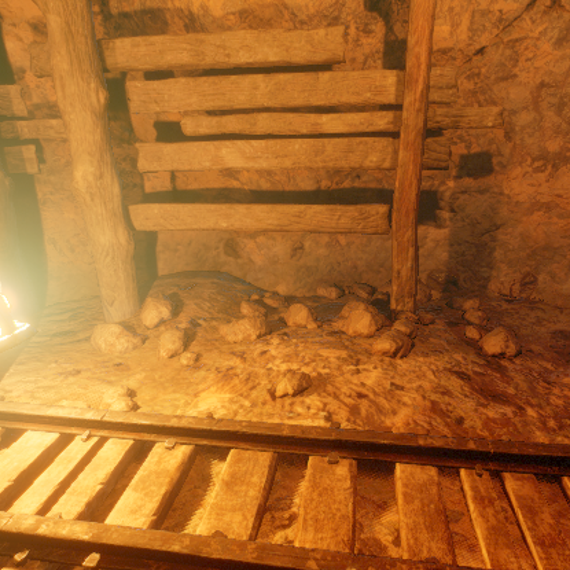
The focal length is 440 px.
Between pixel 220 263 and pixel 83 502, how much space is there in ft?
10.8

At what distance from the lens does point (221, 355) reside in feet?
11.3

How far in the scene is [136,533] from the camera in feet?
5.61

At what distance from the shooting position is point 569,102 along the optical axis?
355 cm

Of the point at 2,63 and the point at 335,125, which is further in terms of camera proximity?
the point at 2,63

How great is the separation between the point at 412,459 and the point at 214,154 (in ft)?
9.45

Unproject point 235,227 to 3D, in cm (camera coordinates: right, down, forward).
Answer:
(-44, -52, 399)

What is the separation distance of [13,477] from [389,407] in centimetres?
203

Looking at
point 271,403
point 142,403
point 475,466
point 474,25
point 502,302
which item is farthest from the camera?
point 502,302

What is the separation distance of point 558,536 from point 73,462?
2.23 metres

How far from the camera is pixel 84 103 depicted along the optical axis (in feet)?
11.7

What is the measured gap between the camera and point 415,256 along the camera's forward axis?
3539 mm

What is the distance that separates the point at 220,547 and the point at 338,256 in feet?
11.3

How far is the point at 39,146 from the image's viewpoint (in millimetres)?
4467

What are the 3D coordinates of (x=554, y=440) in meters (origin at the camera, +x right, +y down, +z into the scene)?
(1.41, 0.81, 2.25)

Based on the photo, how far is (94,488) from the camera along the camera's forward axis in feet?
6.76

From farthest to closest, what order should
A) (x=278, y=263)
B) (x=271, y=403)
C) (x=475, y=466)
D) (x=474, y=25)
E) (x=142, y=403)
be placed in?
(x=278, y=263), (x=474, y=25), (x=142, y=403), (x=271, y=403), (x=475, y=466)

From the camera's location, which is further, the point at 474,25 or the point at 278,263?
the point at 278,263

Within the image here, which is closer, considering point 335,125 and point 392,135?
point 335,125

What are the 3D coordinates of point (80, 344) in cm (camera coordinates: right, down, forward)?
(-177, 52, 384)

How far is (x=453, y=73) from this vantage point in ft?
10.8

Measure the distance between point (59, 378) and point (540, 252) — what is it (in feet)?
13.3

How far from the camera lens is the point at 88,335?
13.0 ft
